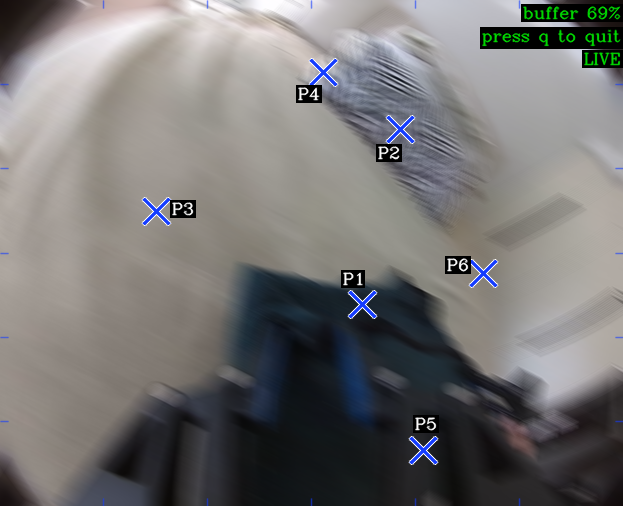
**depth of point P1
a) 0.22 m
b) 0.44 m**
a) 0.22 m

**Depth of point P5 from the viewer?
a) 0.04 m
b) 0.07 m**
a) 0.04 m

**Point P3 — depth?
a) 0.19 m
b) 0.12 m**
b) 0.12 m

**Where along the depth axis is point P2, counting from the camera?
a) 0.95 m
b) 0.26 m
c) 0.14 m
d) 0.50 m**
d) 0.50 m

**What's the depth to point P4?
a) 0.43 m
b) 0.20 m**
a) 0.43 m

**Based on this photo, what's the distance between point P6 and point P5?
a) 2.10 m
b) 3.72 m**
a) 2.10 m

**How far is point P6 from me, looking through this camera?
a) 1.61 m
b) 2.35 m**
a) 1.61 m

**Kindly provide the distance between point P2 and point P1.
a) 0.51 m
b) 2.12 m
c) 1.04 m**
a) 0.51 m

